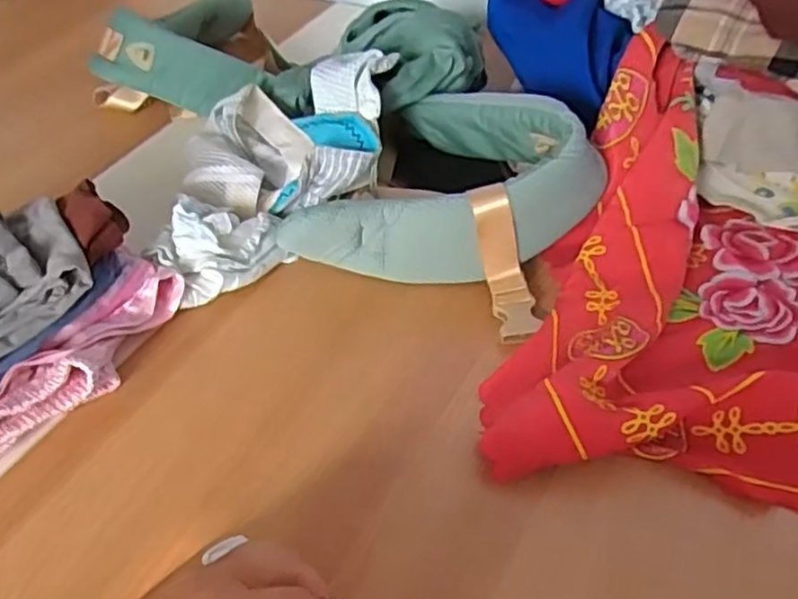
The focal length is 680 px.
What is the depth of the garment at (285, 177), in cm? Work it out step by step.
Edge pixels: (168, 267), (393, 53)
Actual size ≈ 26.3 cm
Apparent size = √((393 − 168)² + (267 − 53)²) = 311 px
Depth = focal length × actual size / apparent size = 680 × 26.3 / 311 = 57.5 cm
